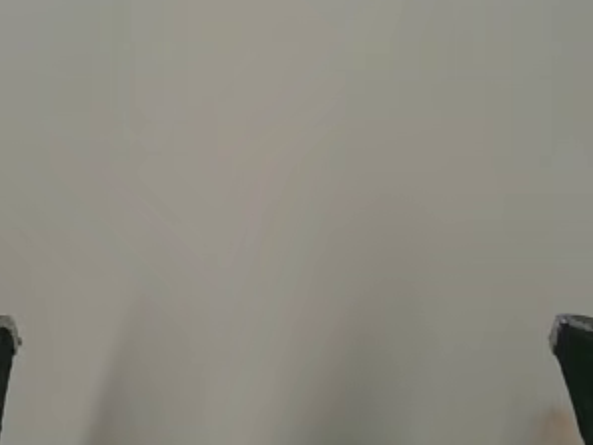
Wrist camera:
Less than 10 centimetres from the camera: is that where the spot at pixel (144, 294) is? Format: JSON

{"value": false}

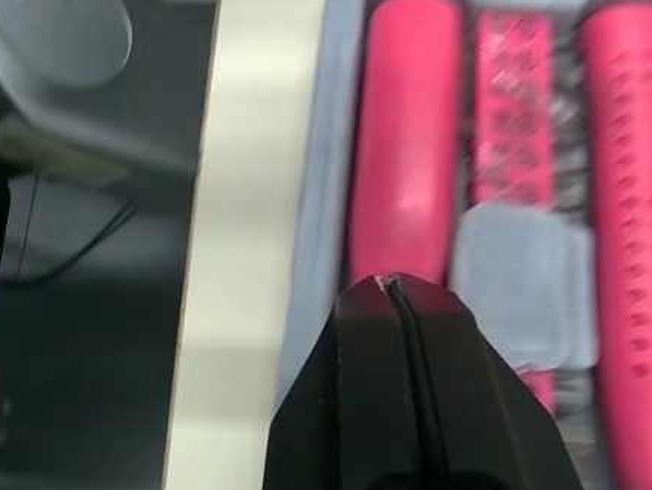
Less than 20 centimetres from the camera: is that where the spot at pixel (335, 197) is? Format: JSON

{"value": true}

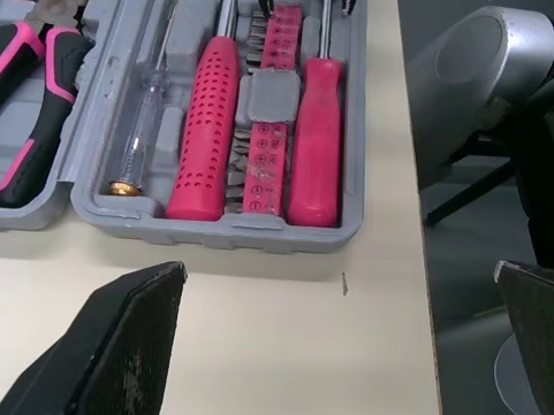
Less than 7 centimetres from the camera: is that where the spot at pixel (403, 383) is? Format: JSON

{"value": false}

